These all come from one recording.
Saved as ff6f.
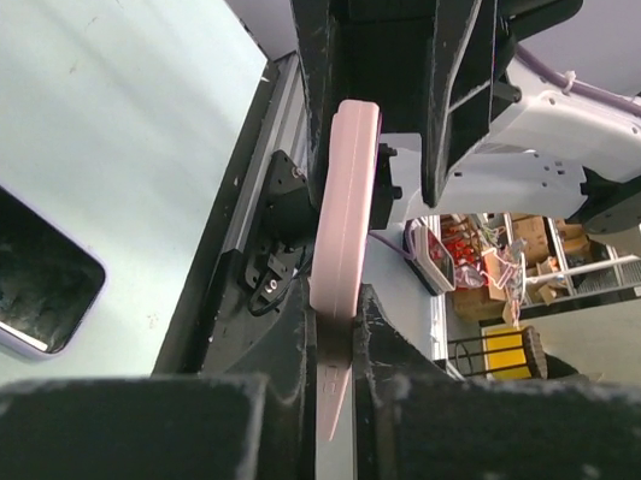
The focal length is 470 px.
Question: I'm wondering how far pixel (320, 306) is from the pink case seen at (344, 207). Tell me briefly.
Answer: Looks like 2.4 centimetres.

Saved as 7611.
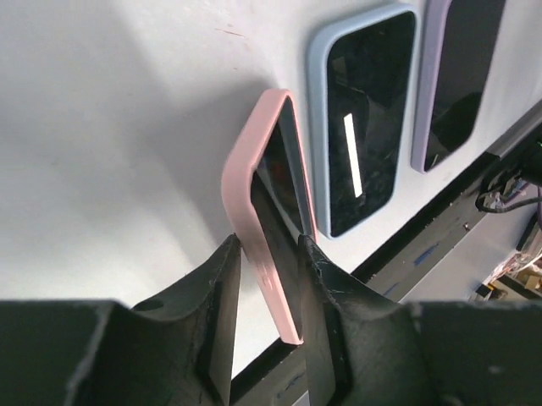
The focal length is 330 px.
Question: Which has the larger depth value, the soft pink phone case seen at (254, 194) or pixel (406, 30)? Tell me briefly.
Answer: pixel (406, 30)

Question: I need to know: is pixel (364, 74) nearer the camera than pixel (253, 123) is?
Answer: no

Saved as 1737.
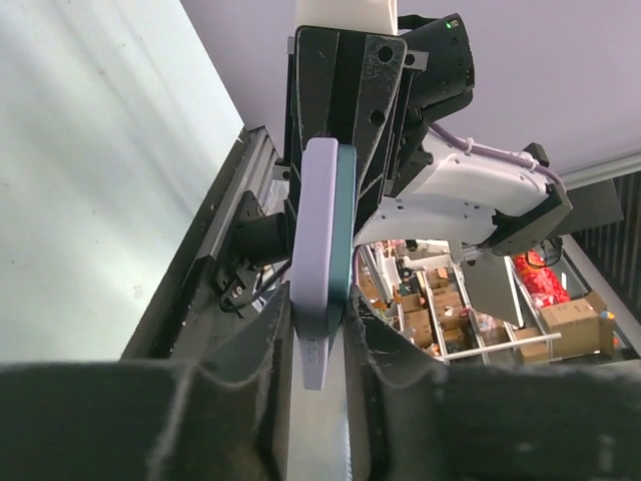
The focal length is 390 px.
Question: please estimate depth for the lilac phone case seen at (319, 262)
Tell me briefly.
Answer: Maybe 13.2 centimetres.

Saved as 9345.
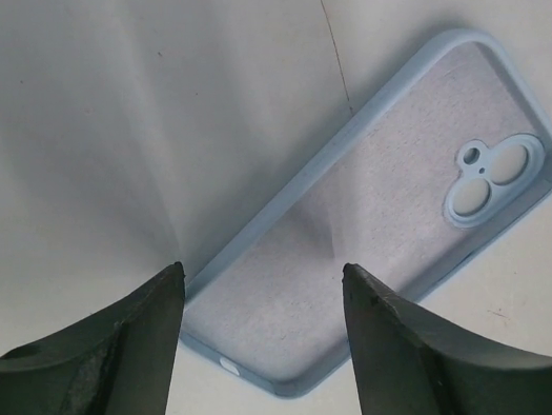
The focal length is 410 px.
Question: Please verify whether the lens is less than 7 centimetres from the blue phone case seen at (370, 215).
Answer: no

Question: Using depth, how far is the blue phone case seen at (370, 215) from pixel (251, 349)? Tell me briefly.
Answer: 7.7 centimetres or so.

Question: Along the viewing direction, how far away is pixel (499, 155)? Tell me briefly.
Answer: 15.3 centimetres or so.

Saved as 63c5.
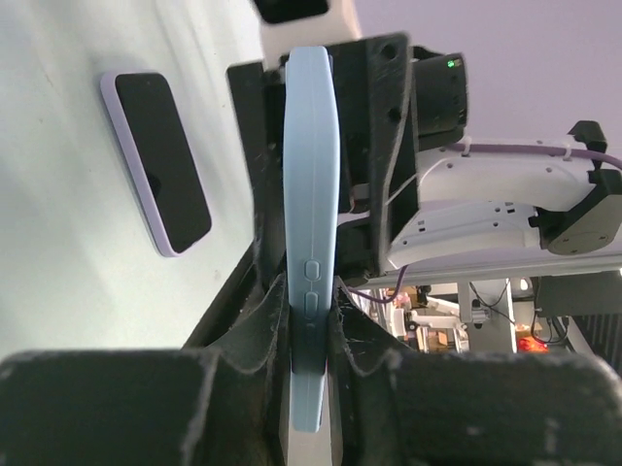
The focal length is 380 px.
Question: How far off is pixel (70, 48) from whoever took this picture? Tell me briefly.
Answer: About 25.1 centimetres.

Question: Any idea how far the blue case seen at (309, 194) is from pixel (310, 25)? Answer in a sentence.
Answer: They're about 17.2 centimetres apart.

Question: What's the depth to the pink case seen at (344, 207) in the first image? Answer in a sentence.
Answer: That's 11.4 centimetres.

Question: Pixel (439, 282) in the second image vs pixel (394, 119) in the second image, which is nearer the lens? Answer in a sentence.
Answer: It looks like pixel (394, 119) in the second image is nearer.

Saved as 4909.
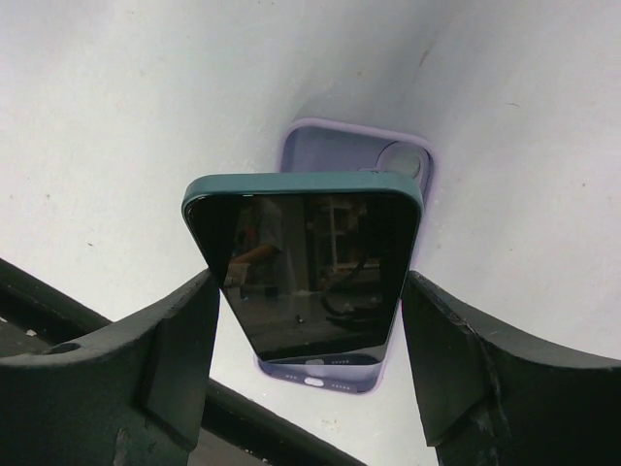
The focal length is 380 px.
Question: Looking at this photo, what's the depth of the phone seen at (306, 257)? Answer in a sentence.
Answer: Its depth is about 12.9 centimetres.

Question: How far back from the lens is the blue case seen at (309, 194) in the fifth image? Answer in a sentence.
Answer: The camera is 8.2 centimetres from the blue case seen at (309, 194) in the fifth image.

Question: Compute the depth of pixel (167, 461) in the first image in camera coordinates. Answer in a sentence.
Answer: I'd estimate 3.1 centimetres.

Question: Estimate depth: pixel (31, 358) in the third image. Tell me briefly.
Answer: Depth: 23.0 centimetres.

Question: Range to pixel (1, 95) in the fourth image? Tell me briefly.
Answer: About 11.8 centimetres from the camera.

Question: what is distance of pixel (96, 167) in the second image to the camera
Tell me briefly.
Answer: Somewhere near 13.5 centimetres.

